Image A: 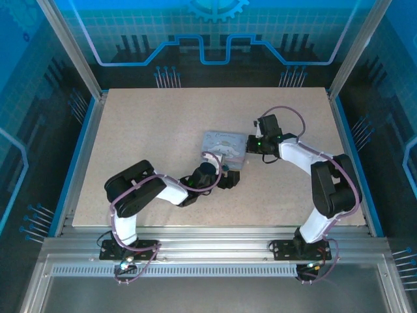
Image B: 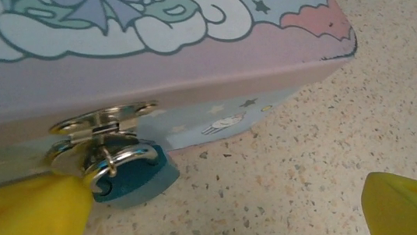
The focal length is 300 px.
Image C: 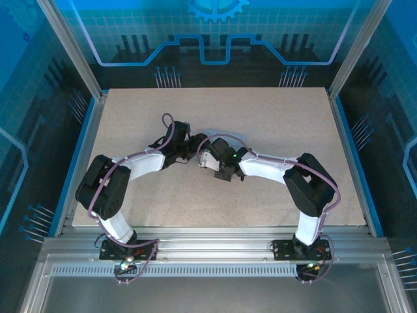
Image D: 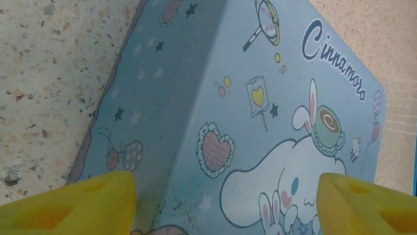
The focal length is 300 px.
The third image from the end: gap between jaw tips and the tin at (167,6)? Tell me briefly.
Estimated at 5.6 centimeters.
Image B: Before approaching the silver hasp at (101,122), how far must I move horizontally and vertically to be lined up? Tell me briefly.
I'd say 2.7 centimeters left and 3.4 centimeters up.
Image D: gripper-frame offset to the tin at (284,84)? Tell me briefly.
Move the gripper 2.4 centimeters right, 1.1 centimeters up and 4.6 centimeters forward.
